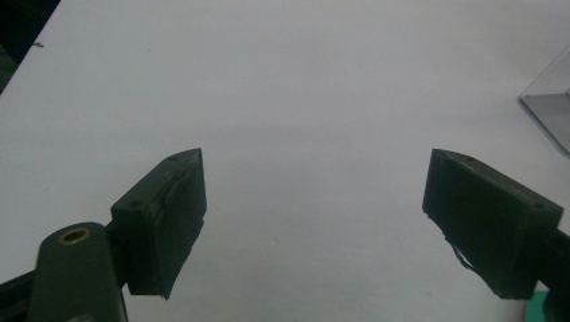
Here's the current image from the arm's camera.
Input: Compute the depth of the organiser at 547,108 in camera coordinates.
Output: Roughly 202 millimeters.
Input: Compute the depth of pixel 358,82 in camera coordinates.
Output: Roughly 213 millimeters.
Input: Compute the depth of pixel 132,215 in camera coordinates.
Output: Roughly 62 millimeters.
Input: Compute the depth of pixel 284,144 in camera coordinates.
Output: Roughly 173 millimeters.
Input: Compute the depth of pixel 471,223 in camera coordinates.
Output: Roughly 81 millimeters.
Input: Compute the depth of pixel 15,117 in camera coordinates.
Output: Roughly 169 millimeters.
